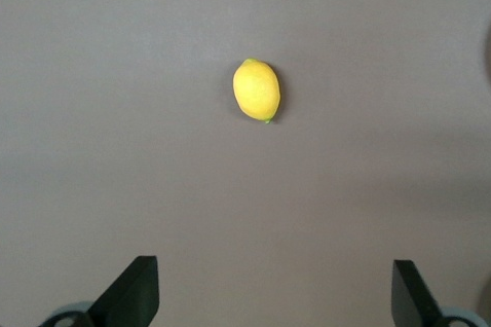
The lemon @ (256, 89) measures 7.1 centimeters across.
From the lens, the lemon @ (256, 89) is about 54.4 centimeters away.
